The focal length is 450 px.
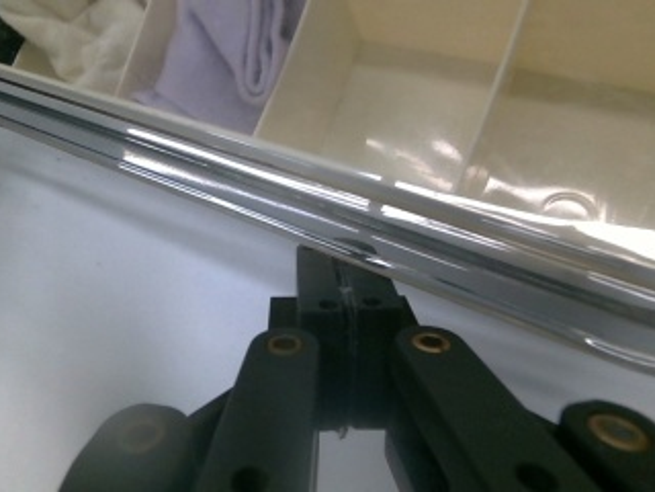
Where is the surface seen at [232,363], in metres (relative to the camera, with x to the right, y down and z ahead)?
(-0.038, 0.047, 0.175)

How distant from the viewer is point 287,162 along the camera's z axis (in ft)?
0.33

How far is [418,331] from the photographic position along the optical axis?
76 millimetres

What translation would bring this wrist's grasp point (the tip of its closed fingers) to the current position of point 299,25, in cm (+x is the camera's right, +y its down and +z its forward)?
(-0.8, -7.0, 1.5)

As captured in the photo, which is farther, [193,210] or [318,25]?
[193,210]

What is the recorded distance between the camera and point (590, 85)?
5.83 inches

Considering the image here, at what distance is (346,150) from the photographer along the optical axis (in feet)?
0.56

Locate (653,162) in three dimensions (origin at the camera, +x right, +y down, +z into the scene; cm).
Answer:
(9.8, -2.5, 14.1)

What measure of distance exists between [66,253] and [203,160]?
0.14 metres

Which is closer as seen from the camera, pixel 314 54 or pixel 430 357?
pixel 430 357

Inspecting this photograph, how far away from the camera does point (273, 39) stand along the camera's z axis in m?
0.13

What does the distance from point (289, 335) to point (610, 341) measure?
0.05 meters

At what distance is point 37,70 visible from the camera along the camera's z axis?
16.9 centimetres

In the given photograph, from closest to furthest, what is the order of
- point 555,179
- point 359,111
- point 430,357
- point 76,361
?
point 430,357 < point 555,179 < point 359,111 < point 76,361

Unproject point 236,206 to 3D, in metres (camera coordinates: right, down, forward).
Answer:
(-0.023, -0.010, 0.111)

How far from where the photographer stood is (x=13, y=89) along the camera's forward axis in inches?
4.95

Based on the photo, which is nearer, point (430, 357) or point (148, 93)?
point (430, 357)

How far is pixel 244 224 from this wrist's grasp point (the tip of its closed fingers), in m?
0.08

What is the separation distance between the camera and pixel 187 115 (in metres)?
0.15

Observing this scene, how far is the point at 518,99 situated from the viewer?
0.505ft

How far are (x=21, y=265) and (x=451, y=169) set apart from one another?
0.692ft

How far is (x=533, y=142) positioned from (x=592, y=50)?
30 mm

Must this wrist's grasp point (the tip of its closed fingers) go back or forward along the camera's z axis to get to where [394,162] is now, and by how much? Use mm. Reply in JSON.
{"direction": "forward", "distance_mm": 52}

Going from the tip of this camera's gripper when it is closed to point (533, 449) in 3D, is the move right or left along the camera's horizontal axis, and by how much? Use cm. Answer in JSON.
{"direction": "right", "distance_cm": 2.3}

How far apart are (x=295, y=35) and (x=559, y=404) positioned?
135mm

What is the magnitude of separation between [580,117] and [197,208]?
14.5 cm

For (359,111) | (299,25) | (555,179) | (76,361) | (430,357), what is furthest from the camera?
(76,361)
